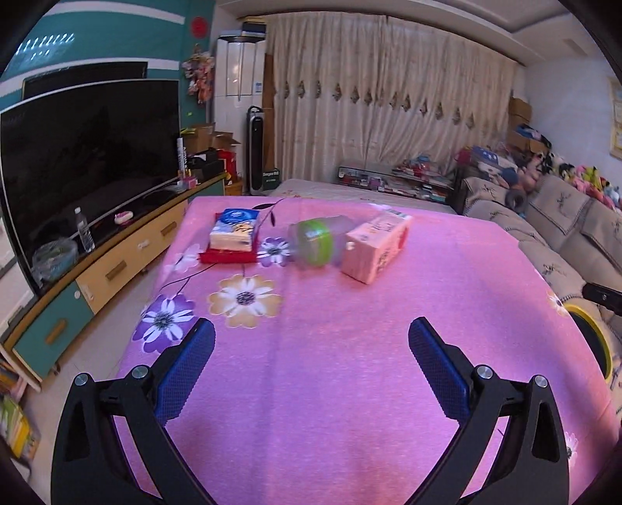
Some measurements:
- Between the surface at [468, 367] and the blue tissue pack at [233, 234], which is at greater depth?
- That would be the blue tissue pack at [233, 234].
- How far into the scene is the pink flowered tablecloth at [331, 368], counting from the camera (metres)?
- The camera is 0.165 metres from the pink flowered tablecloth at [331, 368].
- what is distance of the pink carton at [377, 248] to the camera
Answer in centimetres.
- Around 22.6 centimetres.
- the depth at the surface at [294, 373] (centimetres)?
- The surface at [294, 373] sits about 16.0 centimetres away.
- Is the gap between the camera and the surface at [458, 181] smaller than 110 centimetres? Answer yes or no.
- No
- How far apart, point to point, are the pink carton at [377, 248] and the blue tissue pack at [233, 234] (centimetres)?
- Estimated: 16.1 centimetres.
